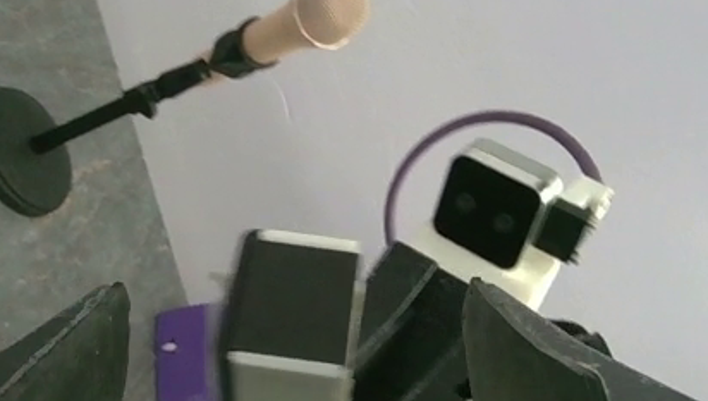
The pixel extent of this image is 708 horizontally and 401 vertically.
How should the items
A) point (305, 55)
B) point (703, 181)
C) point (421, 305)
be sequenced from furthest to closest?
point (305, 55)
point (703, 181)
point (421, 305)

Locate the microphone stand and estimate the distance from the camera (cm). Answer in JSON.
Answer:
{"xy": [18, 150], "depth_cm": 60.2}

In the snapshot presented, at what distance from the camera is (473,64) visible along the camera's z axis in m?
0.85

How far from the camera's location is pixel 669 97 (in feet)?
2.66

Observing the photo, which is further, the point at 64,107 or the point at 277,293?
the point at 64,107

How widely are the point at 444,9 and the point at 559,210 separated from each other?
0.60m

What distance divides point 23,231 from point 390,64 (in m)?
0.45

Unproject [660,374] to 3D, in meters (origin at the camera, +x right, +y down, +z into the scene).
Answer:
(0.329, 0.188, 0.816)

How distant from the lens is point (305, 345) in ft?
0.41

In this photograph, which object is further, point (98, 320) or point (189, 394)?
point (189, 394)

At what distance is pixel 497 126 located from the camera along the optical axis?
84.4cm

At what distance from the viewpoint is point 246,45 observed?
0.57 m

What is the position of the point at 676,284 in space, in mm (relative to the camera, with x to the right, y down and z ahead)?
(343, 90, 812)

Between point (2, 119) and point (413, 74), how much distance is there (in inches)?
17.90

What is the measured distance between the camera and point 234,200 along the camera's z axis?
90.6 cm

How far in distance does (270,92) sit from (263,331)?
31.06 inches

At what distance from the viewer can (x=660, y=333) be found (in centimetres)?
81.5

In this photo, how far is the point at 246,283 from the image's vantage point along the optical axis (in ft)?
0.43
